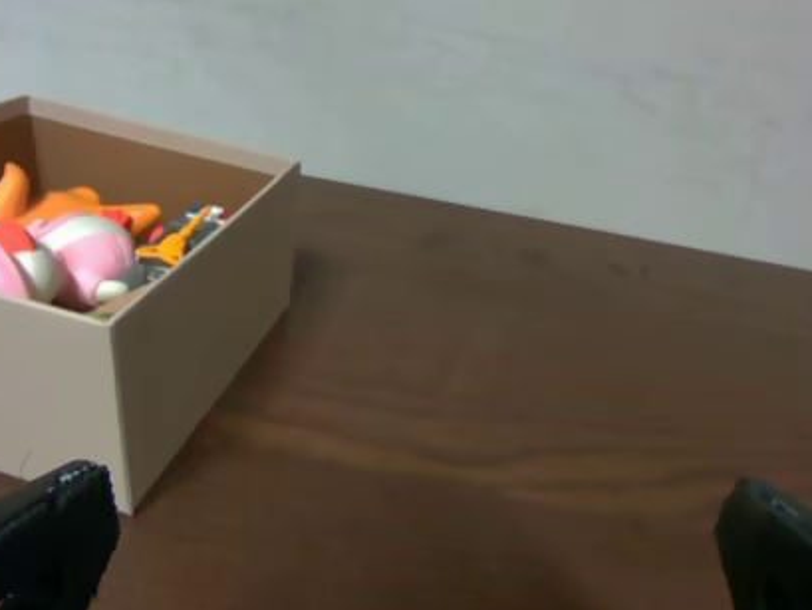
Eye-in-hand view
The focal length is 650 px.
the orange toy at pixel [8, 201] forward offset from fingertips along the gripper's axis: 10 in
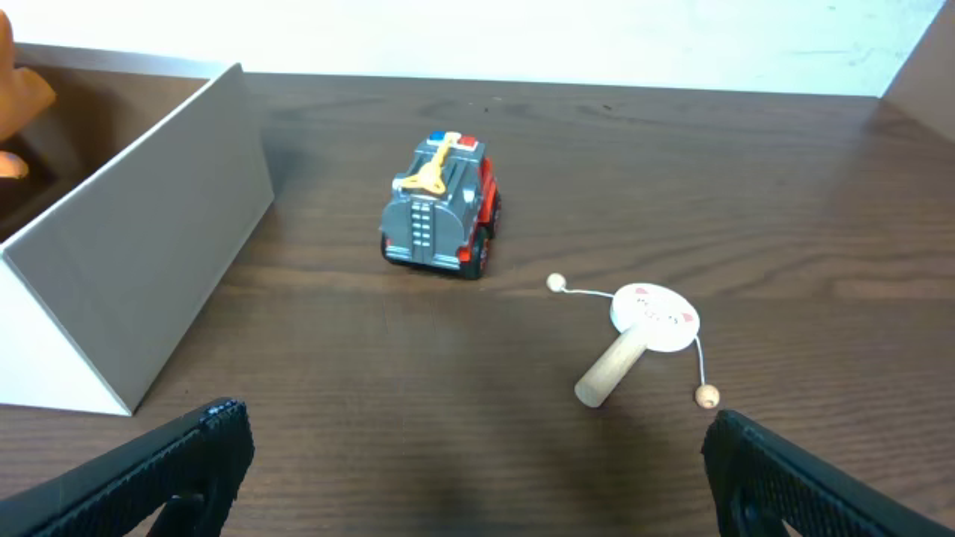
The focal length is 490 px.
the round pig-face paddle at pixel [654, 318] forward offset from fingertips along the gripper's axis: 6 in
